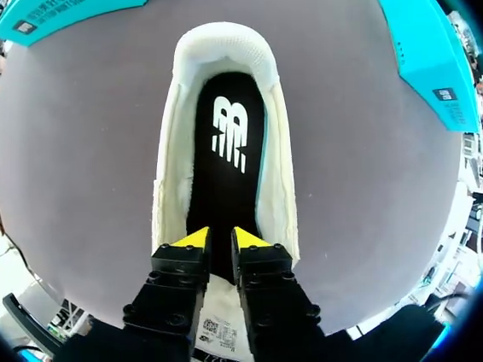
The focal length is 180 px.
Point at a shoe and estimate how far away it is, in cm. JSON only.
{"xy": [224, 178], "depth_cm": 14.0}
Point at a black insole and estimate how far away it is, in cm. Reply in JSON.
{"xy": [229, 120], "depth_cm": 13.8}
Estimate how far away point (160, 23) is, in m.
0.161
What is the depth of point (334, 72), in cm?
16.9
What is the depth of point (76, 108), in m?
0.174
